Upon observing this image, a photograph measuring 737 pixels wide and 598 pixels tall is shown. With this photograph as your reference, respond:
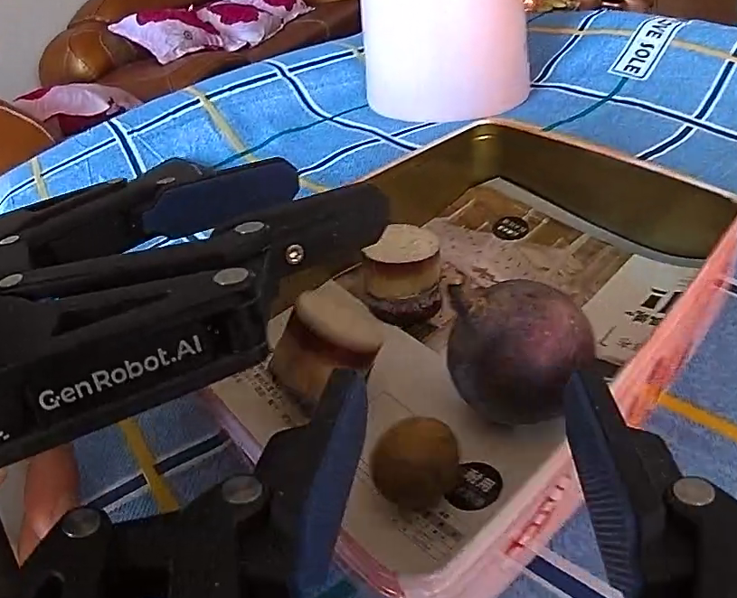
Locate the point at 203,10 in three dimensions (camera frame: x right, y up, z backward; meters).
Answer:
(-0.842, 1.333, -2.316)

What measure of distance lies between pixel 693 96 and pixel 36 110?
1543 millimetres

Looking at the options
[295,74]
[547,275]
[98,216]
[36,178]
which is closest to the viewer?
[98,216]

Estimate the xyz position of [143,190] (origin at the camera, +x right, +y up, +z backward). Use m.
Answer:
(-0.076, 0.034, -0.173)

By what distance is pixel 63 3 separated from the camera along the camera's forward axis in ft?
7.123

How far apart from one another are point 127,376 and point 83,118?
1.504 m

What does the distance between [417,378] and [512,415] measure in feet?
0.169

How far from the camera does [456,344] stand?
0.573 ft

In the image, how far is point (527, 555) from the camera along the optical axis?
141 mm

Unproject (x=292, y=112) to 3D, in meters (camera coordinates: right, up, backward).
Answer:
(-0.067, 0.154, -0.447)

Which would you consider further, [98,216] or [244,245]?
[98,216]

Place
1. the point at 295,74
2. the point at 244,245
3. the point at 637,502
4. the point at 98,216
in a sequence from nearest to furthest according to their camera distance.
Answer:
the point at 637,502
the point at 244,245
the point at 98,216
the point at 295,74

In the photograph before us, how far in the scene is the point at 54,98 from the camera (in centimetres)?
129.1

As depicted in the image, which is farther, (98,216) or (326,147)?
(326,147)

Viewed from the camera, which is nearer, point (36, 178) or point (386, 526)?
point (386, 526)

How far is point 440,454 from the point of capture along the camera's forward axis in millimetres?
161

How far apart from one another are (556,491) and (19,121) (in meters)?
1.354

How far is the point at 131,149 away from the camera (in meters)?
0.406

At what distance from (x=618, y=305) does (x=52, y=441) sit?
21.2 centimetres

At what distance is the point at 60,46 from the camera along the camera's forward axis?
6.716ft

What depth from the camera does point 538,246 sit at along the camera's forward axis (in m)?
0.261

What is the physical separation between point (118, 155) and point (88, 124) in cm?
114.0

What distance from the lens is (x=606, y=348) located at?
20.2cm
